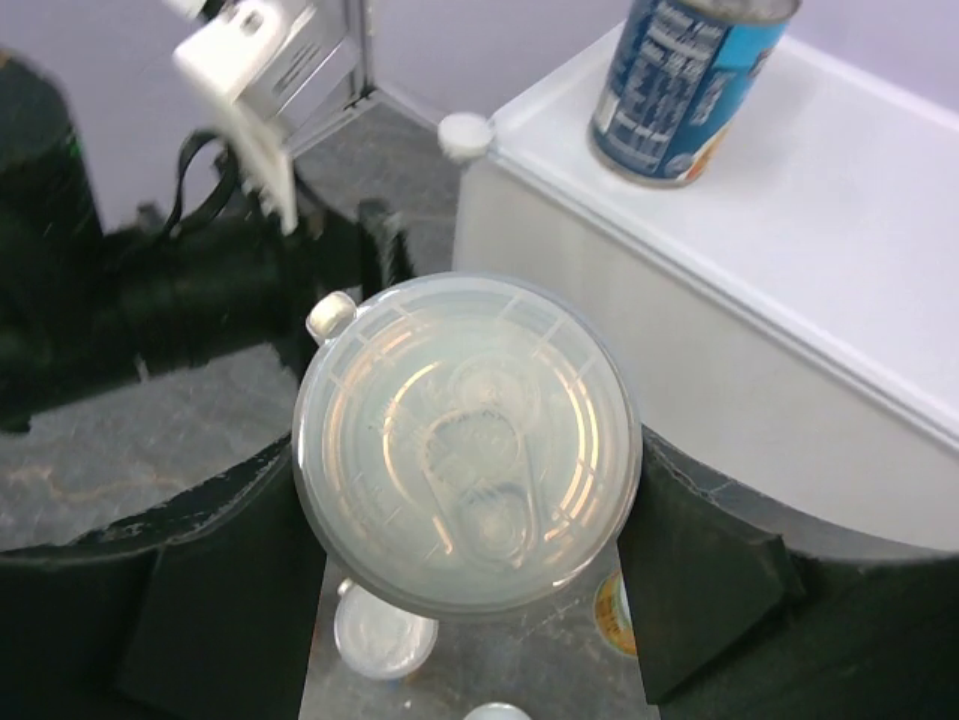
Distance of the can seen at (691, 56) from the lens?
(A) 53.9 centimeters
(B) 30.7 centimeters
B
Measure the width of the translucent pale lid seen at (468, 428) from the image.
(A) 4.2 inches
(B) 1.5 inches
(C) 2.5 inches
C
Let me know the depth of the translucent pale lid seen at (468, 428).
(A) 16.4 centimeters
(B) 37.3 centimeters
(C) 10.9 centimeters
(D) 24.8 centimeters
C
